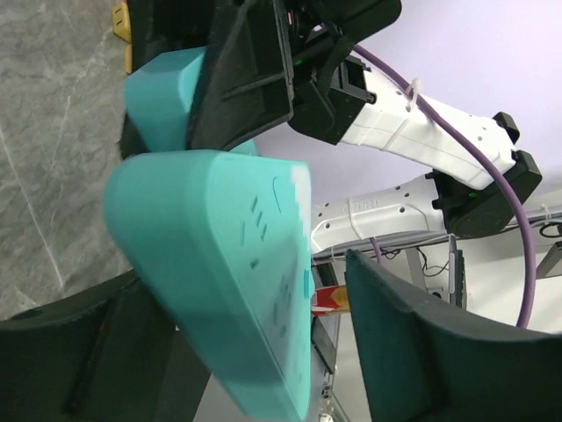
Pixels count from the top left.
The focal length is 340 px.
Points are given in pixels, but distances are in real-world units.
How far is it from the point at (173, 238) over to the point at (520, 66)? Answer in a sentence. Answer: Measured in 3D, the distance from the point at (173, 238) to the point at (520, 66) is 72.7 cm.
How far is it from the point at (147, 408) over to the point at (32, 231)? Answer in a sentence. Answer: Measured in 3D, the distance from the point at (147, 408) to the point at (32, 231) is 28.4 cm.
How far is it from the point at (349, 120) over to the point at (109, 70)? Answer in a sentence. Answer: Measured in 3D, the distance from the point at (349, 120) to the point at (109, 70) is 33.2 cm.
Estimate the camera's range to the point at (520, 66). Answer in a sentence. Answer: In this image, the depth of the point at (520, 66) is roughly 59.4 cm.
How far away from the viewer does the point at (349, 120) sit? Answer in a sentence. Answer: The estimated depth of the point at (349, 120) from the camera is 30.5 cm.
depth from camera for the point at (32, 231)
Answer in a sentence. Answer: In this image, the depth of the point at (32, 231) is roughly 31.3 cm.
